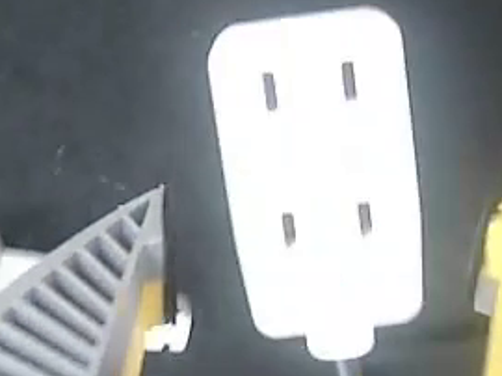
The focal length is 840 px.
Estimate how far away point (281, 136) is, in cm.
12.8
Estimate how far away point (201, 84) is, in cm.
14.4
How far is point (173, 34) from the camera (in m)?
0.143
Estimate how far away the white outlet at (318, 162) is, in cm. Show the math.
True size ≈ 5.4 cm
Edges: (300, 16), (344, 359)
Apparent size = sqrt((344 - 300)^2 + (359 - 16)^2) = 346 px
Distance from the camera = focal length * true size / apparent size = 840 * 5.4 / 346 = 13.1 cm
